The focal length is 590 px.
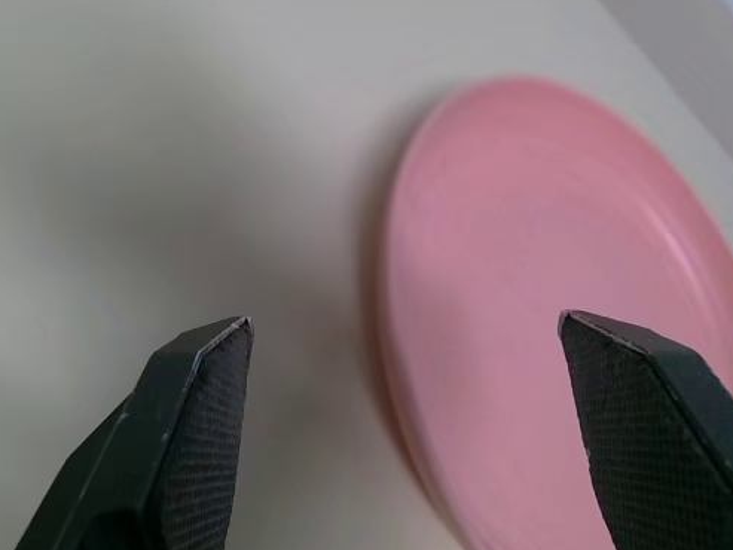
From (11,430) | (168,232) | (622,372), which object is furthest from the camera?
(168,232)

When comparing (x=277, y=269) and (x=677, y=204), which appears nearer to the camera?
(x=277, y=269)

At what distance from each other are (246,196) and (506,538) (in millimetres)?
114

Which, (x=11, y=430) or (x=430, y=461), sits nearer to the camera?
(x=11, y=430)

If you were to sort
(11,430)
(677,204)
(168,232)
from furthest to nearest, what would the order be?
(677,204) → (168,232) → (11,430)

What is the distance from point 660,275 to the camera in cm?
25.8

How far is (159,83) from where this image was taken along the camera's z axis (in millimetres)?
157

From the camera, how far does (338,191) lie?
0.577 ft

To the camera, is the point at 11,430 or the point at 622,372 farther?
the point at 11,430

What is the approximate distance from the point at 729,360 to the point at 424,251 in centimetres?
16.2

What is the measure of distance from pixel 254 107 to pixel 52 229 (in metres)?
0.070

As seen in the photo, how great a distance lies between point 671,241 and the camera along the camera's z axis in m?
0.260

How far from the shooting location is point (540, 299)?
0.208 metres

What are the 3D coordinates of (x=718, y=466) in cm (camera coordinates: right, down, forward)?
(3.7, 2.0, 6.1)

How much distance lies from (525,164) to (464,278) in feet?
0.223

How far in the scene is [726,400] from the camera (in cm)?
6.8

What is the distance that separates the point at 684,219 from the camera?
10.23 inches

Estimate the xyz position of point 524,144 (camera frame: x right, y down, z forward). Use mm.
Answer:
(60, -49, 227)

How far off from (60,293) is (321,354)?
0.062 metres

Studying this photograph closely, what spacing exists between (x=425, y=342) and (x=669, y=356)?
0.296 feet

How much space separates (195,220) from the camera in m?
0.146

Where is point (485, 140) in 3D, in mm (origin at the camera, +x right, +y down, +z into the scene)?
(42, -47, 211)

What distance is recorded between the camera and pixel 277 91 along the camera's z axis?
0.587 feet
